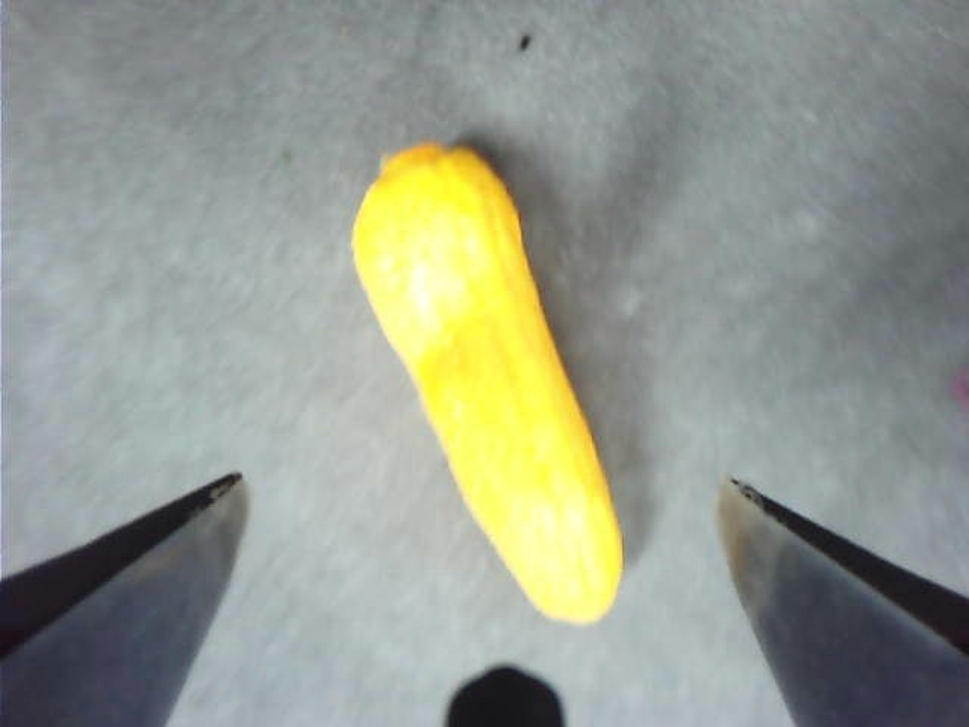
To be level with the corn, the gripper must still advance 4.3 centimetres.
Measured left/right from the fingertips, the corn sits 0.3 centimetres left.
